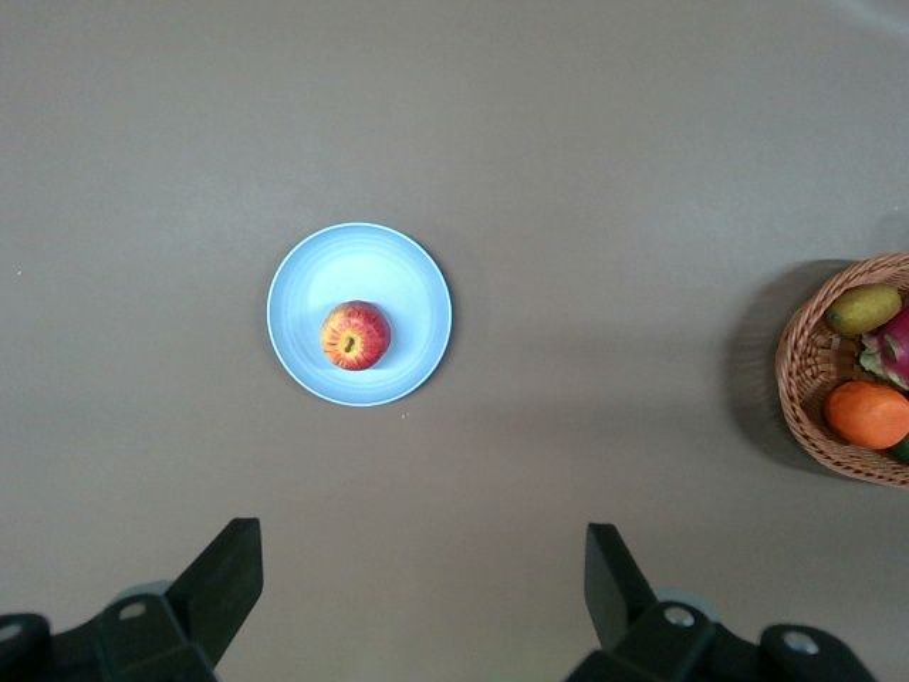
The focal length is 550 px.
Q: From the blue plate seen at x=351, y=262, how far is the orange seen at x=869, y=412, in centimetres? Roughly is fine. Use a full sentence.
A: The distance from the blue plate seen at x=351, y=262 to the orange seen at x=869, y=412 is 57 cm.
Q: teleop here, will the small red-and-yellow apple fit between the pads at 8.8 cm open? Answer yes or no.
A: yes
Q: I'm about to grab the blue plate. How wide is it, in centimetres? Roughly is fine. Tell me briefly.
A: Width-wise, the blue plate comes in at 20 cm.
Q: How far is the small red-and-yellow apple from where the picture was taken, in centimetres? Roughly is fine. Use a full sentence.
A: In camera coordinates, the small red-and-yellow apple has a depth of 56 cm.
